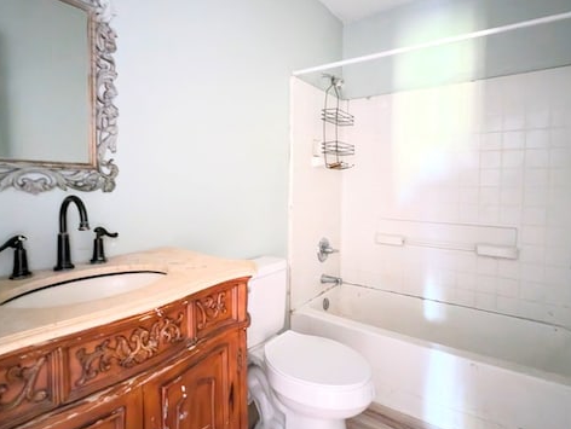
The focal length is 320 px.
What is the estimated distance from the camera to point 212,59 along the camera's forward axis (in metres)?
1.51

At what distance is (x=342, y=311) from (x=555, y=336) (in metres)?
1.34

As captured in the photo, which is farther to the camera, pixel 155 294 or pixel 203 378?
pixel 203 378

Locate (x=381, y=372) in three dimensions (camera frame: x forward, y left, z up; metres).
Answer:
(1.88, -0.55, -0.90)

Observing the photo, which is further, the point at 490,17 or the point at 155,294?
the point at 490,17

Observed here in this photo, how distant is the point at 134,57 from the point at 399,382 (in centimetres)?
208

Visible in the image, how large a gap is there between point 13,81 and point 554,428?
98.8 inches

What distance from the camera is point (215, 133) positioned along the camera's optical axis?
1.57 meters

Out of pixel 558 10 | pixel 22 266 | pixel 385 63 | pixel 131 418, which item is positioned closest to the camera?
pixel 131 418

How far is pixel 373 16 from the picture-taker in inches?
97.6

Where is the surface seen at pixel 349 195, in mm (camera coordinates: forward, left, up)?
(2734, -552, 178)

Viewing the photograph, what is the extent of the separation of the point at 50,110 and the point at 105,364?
83 centimetres

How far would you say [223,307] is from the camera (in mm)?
1048

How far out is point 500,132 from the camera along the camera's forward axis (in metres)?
2.10

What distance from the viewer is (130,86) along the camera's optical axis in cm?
120

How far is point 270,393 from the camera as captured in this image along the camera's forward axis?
1.58m

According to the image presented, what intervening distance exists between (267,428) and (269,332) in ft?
1.40

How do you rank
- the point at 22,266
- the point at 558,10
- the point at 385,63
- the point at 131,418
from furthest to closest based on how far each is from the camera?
the point at 385,63 → the point at 558,10 → the point at 22,266 → the point at 131,418

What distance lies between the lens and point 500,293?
2172 millimetres

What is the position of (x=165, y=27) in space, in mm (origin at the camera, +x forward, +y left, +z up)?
(1302, 517, 809)

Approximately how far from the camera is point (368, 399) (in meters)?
1.32

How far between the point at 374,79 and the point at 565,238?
67.5 inches

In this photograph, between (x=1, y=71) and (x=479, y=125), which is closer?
(x=1, y=71)
